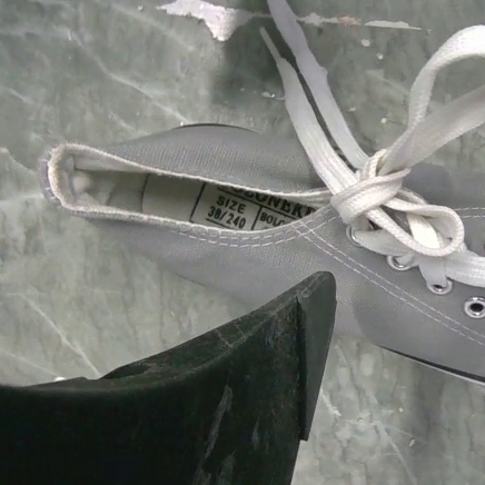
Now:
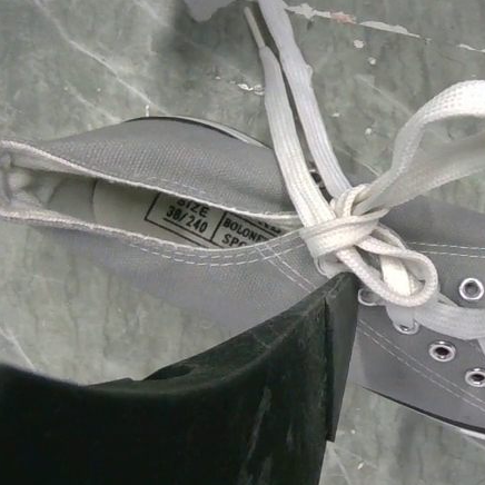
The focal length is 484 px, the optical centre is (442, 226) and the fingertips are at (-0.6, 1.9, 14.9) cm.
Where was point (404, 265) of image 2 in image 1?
[430, 224]
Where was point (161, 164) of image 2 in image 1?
[201, 157]
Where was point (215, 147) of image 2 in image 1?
[247, 140]
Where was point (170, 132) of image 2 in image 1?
[206, 132]
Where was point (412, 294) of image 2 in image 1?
[441, 247]
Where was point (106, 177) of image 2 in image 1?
[155, 170]
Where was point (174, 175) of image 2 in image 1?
[213, 166]
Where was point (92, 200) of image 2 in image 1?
[142, 206]
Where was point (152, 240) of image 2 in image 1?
[199, 227]
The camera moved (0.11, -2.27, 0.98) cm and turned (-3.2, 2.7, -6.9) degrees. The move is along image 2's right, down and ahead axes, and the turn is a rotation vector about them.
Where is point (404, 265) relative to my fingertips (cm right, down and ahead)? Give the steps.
Match in image 1: (430, 224)
Lens distortion: small
Without the rotation = (430, 224) rotated by (3.2, -2.7, 6.9) degrees = (409, 194)
Parallax in y = 194 - 265 = -71 px
Pixels from centre = 194 - 226 = -32 px
Depth = (focal length * move down - pixels from centre * move ahead) / parallax = (484 * (-2.27) - (-32) * 0.98) / (-71) = (-1098.68 - (-31.36)) / (-71) = -1067.32 / (-71) = 15.0 cm
Right of the camera = (x - centre x) * depth / focal length = (404 - 442) * 15.0 / 484 = -1.2 cm
Down from the camera = (y - centre y) * depth / focal length = (265 - 226) * 15.0 / 484 = 1.2 cm
From the fingertips = (right, down, depth) - fingertips = (-1.2, 1.2, 15.0) - (-0.6, 1.9, 14.9) = (-0.6, -0.7, 0.1) cm
Between the fingers? maybe
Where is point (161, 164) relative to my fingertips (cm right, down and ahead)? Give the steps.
Match in image 1: (201, 157)
Lens distortion: small
Without the rotation = (201, 157) rotated by (3.2, -2.7, 6.9) degrees = (181, 96)
Parallax in y = 96 - 164 = -68 px
Pixels from centre = 96 - 226 = -130 px
Depth = (focal length * move down - pixels from centre * move ahead) / parallax = (484 * (-2.27) - (-130) * 0.98) / (-68) = (-1098.68 - (-127.4)) / (-68) = -971.28 / (-68) = 14.3 cm
Right of the camera = (x - centre x) * depth / focal length = (161 - 442) * 14.3 / 484 = -8.3 cm
Down from the camera = (y - centre y) * depth / focal length = (164 - 226) * 14.3 / 484 = -1.8 cm
From the fingertips = (right, down, depth) - fingertips = (-8.3, -1.8, 14.3) - (-0.6, 1.9, 14.9) = (-7.7, -3.7, -0.6) cm
Between the fingers? no
